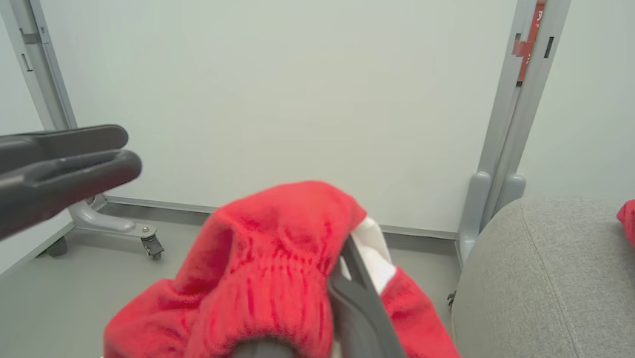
| the point at (1, 32) depth estimate (metres) | 0.658 |
| the point at (137, 37)–the point at (95, 336) distance (metres) | 0.614 |
| greater camera distance (the point at (137, 37), the point at (95, 336)) | point at (137, 37) |
| the point at (98, 159) z-depth (metres) | 0.127 |
| nearest pick (the point at (222, 320), the point at (220, 154)) | point at (222, 320) |
| distance camera to the point at (36, 339) (metres) | 0.653 |
